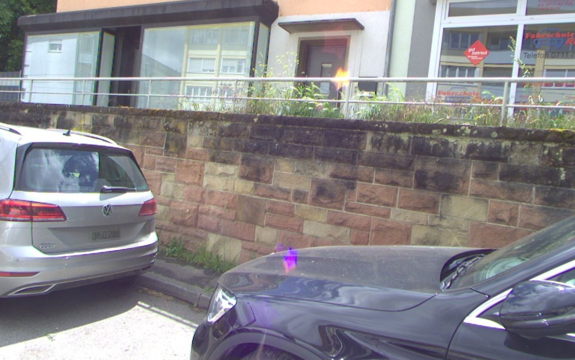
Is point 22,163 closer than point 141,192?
Yes

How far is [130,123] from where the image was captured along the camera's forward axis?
6.52m

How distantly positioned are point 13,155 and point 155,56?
8.25 meters

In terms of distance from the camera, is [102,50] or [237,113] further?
[102,50]

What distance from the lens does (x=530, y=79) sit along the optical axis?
4.17 meters

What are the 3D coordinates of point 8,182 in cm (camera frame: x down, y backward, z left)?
(2, -367, 223)

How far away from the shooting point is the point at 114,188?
408 centimetres

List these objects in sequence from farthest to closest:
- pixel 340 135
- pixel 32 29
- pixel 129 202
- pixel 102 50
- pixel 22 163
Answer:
pixel 32 29 → pixel 102 50 → pixel 340 135 → pixel 129 202 → pixel 22 163

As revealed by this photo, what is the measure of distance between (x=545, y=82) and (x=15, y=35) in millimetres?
17929

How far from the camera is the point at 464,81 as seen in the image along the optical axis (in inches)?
166

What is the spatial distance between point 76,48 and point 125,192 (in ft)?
32.4

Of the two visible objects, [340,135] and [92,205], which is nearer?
[92,205]

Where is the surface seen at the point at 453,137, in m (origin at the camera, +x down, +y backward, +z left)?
(-0.38, -4.17, -1.55)

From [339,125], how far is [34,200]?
2.85m

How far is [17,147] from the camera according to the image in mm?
3772

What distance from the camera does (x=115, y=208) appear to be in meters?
4.15

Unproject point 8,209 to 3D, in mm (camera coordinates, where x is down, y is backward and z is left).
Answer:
(224, -3619, 2200)

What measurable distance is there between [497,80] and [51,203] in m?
3.99

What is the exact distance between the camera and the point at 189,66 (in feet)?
34.8

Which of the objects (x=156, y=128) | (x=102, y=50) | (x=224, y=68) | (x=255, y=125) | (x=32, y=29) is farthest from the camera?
(x=32, y=29)

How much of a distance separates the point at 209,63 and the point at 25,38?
905cm

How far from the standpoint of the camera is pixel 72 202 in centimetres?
382

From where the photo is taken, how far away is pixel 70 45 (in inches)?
494
